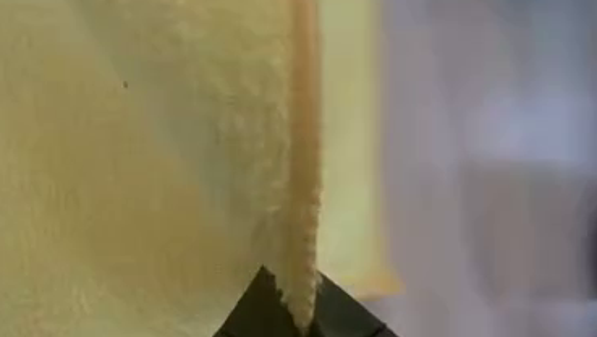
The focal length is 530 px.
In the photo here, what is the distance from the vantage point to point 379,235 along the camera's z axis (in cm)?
23.2

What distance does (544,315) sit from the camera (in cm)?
33.1

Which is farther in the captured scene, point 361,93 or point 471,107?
point 471,107

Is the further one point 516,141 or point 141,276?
point 516,141

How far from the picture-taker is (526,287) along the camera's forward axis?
12.42 inches

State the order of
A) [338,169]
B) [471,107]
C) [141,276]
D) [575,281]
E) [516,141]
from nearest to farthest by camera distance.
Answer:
[141,276] < [338,169] < [471,107] < [516,141] < [575,281]

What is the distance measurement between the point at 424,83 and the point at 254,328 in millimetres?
196

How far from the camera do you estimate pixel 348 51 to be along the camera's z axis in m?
0.216

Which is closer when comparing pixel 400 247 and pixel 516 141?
pixel 400 247

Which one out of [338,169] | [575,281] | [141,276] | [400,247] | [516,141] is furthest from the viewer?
[575,281]

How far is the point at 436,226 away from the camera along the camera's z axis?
0.847 feet

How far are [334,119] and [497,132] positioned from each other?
0.387 ft

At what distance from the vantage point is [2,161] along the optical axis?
132 mm

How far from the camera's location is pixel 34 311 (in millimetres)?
138

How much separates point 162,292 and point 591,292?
316mm

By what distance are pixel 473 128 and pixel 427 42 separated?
0.053m

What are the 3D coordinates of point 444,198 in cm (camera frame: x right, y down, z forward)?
(6.8, 1.5, 26.1)

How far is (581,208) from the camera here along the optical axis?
356 millimetres

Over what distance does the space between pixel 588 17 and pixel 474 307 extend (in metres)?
0.197

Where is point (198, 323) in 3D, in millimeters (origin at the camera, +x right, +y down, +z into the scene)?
(-33, 51, 170)

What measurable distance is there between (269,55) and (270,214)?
54mm

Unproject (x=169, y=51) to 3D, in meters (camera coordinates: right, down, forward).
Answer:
(-0.040, -0.036, 0.160)

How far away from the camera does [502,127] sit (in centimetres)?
29.3
